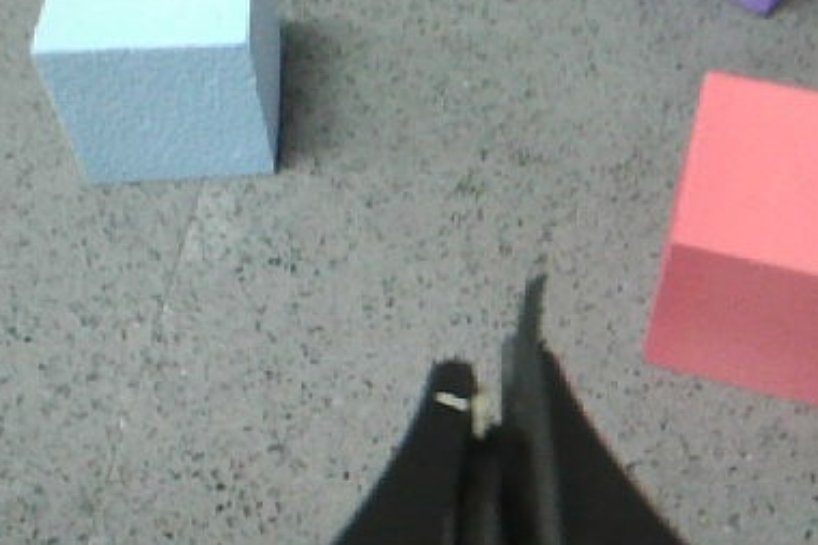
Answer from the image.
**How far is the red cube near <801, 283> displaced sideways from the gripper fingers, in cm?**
About 7.2 centimeters to the right.

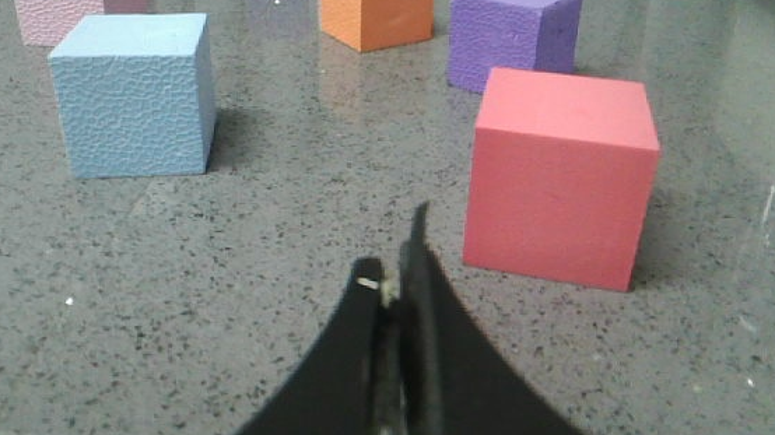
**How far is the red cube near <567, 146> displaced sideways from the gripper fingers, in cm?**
About 5.8 centimeters to the right.

